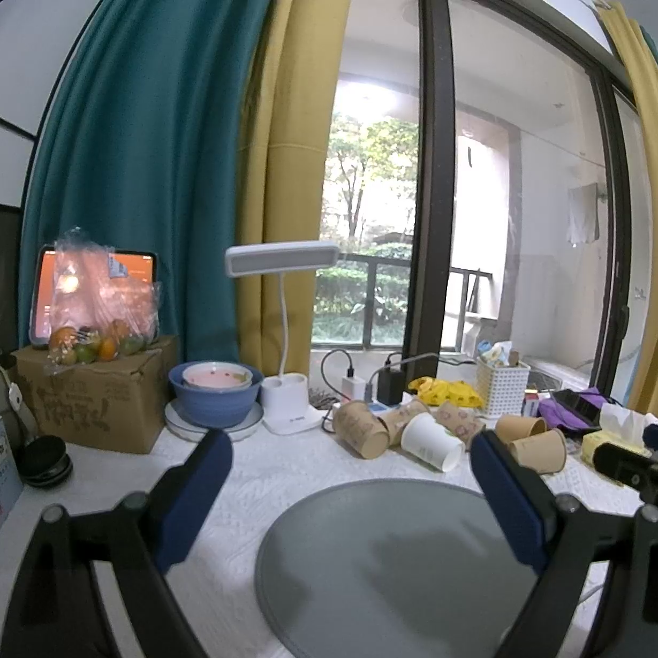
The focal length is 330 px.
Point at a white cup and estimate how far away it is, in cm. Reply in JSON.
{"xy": [430, 442], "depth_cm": 45.6}
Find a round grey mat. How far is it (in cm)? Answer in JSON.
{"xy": [393, 567], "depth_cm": 26.7}
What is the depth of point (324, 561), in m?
0.270
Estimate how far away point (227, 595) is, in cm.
21.0
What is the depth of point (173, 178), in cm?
48.7
